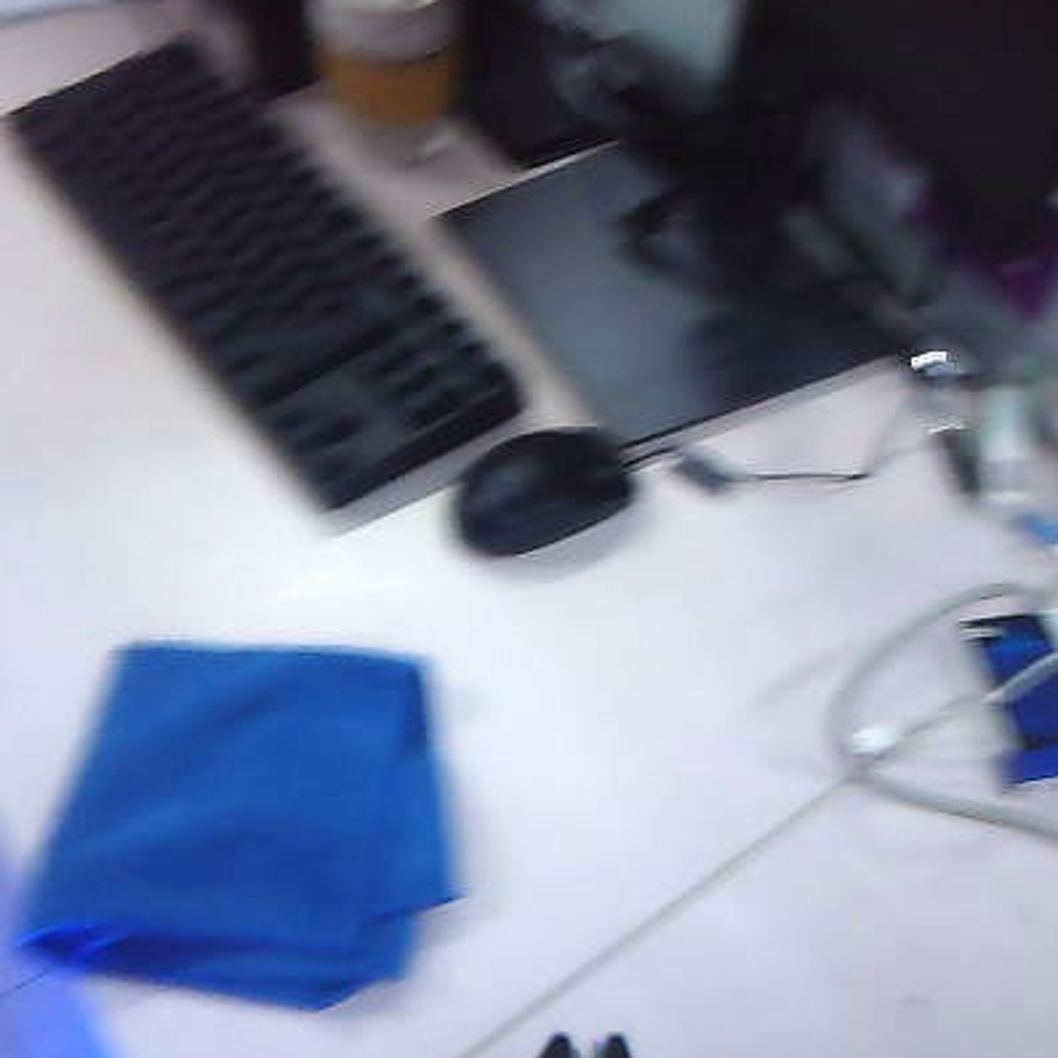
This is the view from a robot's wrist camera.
Suppose a light puff of air blows the black mouse slightly toward the camera's right. Do the black mouse and the rag end up further apart or closer together?
Answer:
Further apart
If the robot finishes with the rag and moves on to the black mouse, is its sideways motion in the image to the right or left?
Answer:
Right
In a smallest-to-largest lineup, would putting the keyboard located at (257, 262) before the black mouse be a mistake?
Answer:
Yes
If a short strip of tape had to go all the way around its width, which is it more likely to reach around, the keyboard located at (257, 262) or the black mouse?
Answer:
The black mouse
